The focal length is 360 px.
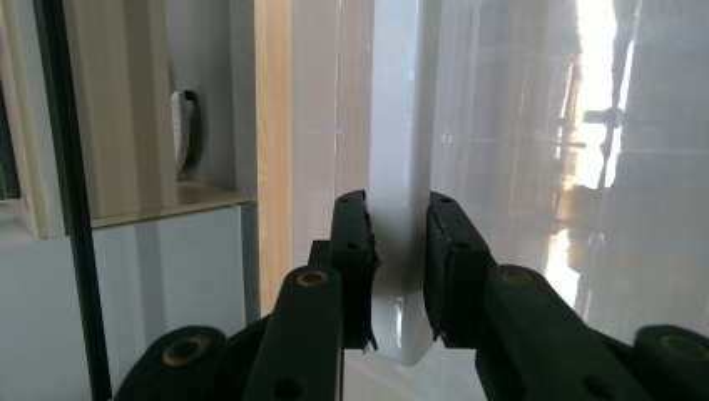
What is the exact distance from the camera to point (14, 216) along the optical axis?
4.406 ft

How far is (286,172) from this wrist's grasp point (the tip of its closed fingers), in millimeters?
381

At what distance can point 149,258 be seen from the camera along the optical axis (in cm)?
130.9

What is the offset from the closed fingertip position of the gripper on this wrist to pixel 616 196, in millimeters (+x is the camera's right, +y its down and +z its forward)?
(166, -4, 131)

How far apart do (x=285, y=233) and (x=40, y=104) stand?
1026 mm

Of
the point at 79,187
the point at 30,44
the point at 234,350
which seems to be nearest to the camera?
the point at 234,350

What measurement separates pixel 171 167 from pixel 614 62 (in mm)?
1399

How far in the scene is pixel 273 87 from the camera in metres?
0.47

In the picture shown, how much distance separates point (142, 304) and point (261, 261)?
1043mm

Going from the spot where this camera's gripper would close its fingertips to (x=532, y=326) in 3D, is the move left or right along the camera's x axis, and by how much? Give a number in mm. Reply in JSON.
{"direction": "right", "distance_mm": 21}

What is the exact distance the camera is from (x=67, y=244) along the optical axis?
3.712 feet

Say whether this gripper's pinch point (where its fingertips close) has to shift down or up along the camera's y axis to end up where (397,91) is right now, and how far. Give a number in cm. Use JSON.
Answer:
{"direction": "up", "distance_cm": 3.0}

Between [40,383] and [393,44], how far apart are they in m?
1.59

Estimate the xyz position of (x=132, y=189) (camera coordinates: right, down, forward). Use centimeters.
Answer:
(-77.5, -3.5, 126.0)

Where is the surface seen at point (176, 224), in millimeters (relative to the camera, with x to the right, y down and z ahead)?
(-672, 94, 1361)

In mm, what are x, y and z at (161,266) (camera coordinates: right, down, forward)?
(-721, 249, 1346)

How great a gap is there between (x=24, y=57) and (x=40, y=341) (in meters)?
0.85

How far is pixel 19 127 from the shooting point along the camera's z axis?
1.06 metres

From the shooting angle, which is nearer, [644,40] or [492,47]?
[644,40]

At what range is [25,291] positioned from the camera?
3.543ft

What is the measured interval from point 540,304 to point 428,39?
0.219ft

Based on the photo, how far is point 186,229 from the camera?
139.2 cm

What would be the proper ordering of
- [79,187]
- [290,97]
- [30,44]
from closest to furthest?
[290,97]
[79,187]
[30,44]

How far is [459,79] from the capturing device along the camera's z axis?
0.999ft

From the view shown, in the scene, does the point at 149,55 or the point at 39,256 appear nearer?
the point at 39,256

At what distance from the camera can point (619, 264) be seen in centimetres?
24.7

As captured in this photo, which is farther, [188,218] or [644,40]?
[188,218]
